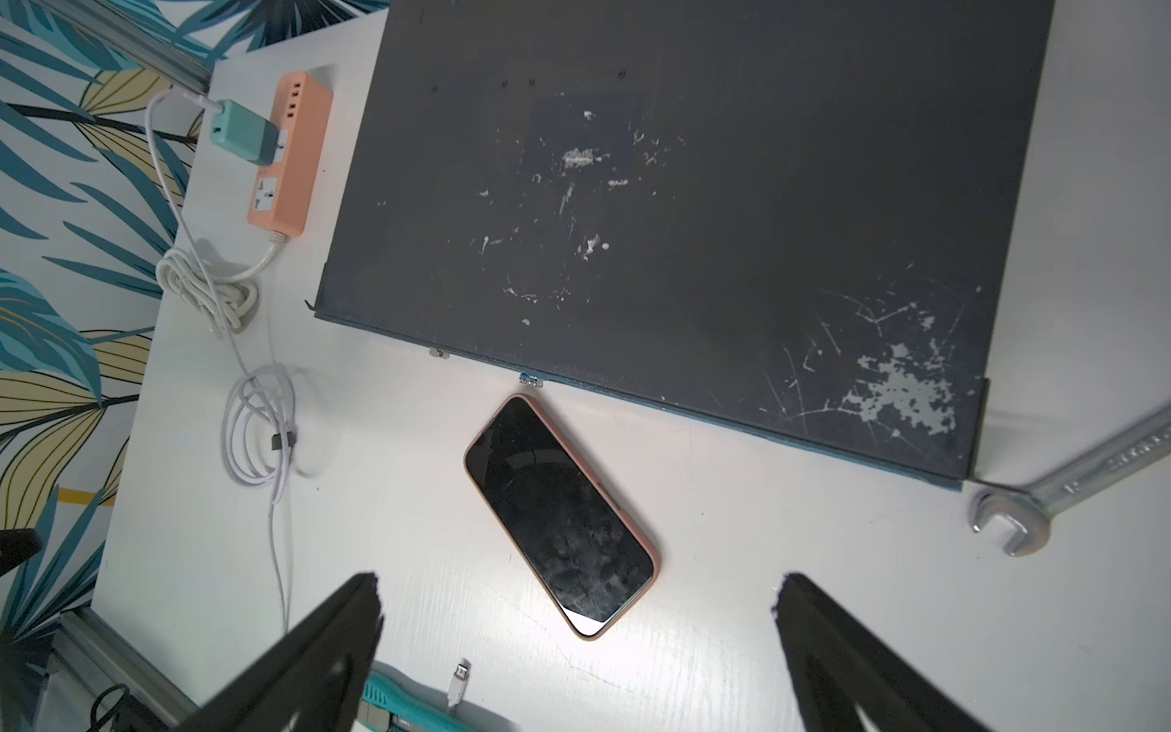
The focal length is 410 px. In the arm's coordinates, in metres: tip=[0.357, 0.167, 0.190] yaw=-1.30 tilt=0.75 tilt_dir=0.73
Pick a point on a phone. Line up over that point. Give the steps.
Phone: pixel (591, 557)
Going straight down, the gripper lands at: (686, 503)
Gap right in the picture ≈ -0.061 m
Gap up in the picture ≈ -0.034 m
Picture right, in the arm's axes = (cos(yaw), sin(yaw)) = (cos(-1.30), sin(-1.30)) = (0.267, -0.964)
Picture up, in the arm's axes = (-sin(yaw), cos(yaw)) = (0.964, 0.267)
Move = gap right × picture right + gap up × picture up = -0.061 × (0.267, -0.964) + (-0.034) × (0.964, 0.267) = (-0.049, 0.050) m
Target = tip + move = (0.357, 0.167) + (-0.049, 0.050) = (0.308, 0.217) m
Length of the move = √((-0.049)² + 0.050²) = 0.070 m
Lined up already (within 0.02 m)? 0.070 ≥ 0.02, so no
